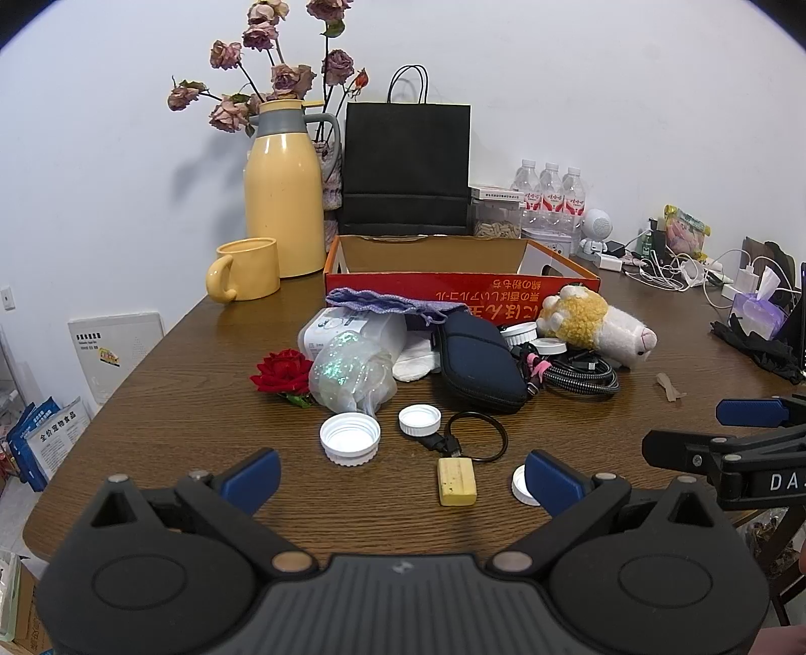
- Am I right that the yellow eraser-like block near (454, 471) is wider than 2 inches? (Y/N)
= N
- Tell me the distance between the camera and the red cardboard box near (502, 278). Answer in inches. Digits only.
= 15.5
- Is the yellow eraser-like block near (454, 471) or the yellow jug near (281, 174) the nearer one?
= yellow eraser-like block
